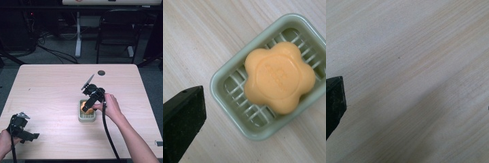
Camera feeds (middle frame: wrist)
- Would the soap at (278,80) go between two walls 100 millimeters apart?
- yes
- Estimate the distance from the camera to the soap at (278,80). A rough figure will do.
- Maybe 122 millimeters.
